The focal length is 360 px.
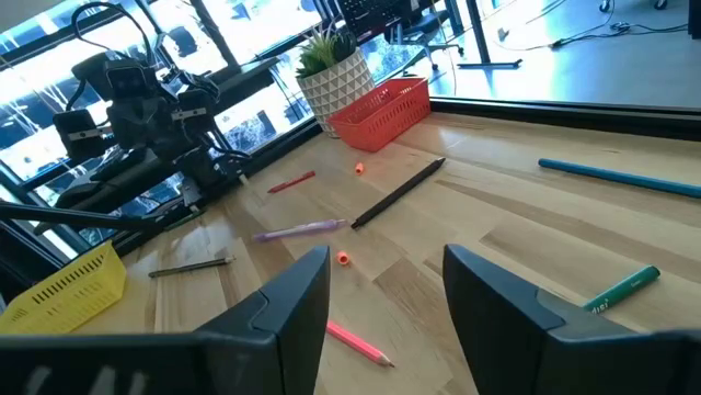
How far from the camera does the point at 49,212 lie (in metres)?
0.58

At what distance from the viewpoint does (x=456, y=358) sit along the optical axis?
229mm

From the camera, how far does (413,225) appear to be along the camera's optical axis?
1.196ft

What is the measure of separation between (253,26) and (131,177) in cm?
294.7

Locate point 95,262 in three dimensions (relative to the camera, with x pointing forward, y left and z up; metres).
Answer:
(0.560, 0.417, -0.103)

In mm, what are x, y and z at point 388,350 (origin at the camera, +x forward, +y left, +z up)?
(256, -22, -110)

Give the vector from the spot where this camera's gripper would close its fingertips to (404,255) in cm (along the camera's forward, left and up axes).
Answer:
(22.3, -3.3, -3.5)

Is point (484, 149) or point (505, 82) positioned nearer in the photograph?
point (484, 149)

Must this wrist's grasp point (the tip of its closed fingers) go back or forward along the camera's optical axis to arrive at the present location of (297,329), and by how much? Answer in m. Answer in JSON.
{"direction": "back", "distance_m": 0.040}

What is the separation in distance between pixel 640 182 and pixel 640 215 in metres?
0.04

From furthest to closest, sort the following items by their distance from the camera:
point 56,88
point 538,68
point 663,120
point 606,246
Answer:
1. point 56,88
2. point 538,68
3. point 663,120
4. point 606,246

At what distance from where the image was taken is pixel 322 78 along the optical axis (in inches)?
23.92

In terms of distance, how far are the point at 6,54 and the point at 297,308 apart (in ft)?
13.27

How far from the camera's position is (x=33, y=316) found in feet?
1.50

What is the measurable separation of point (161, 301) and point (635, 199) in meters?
0.52

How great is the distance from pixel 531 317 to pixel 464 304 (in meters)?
0.03

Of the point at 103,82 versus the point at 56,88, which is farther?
the point at 56,88

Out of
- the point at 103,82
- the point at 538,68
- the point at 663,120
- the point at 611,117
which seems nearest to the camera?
the point at 663,120

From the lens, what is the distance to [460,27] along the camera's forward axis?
3.82 metres

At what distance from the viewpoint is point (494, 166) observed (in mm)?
387

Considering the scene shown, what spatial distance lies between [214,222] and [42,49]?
136.95 inches

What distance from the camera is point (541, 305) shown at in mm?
68

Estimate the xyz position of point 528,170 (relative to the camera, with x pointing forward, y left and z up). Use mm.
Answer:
(357, -172, 27)

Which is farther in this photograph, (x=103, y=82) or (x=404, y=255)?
(x=103, y=82)

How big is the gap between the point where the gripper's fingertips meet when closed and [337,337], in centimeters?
20.0

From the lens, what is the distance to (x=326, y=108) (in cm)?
64.0

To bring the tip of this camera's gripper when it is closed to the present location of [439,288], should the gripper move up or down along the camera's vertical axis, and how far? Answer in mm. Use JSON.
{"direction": "down", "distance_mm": 53}
